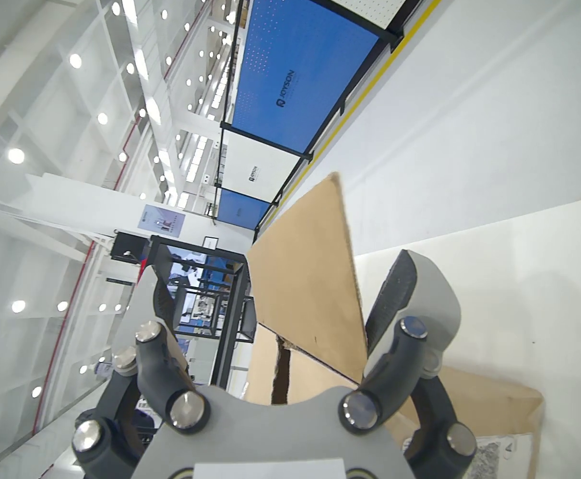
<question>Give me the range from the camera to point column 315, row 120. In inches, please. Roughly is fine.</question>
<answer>It's about 100 inches away.</answer>
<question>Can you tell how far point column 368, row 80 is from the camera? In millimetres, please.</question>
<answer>2074 millimetres from the camera.</answer>
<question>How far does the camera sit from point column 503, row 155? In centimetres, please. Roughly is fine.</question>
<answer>Looks like 83 centimetres.</answer>
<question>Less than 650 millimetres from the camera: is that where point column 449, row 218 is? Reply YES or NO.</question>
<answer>NO</answer>
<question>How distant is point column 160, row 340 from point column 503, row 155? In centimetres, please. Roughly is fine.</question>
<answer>About 118 centimetres apart.</answer>
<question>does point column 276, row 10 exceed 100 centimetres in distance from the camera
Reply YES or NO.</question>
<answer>YES</answer>
